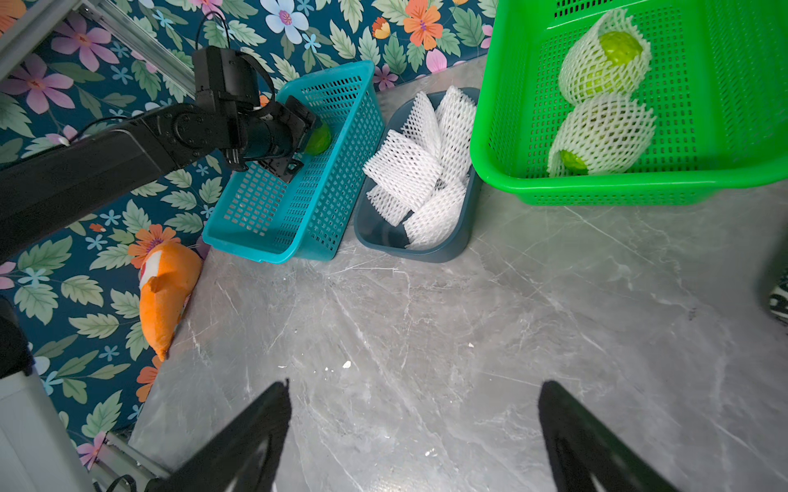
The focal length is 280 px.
Which direction, left or right, aligns the end effector with the dark blue tray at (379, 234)?
Left, judging by the image.
what depth is the dark blue tray at
Measure in meters. No need to be exact.
Its depth is about 0.43 meters.
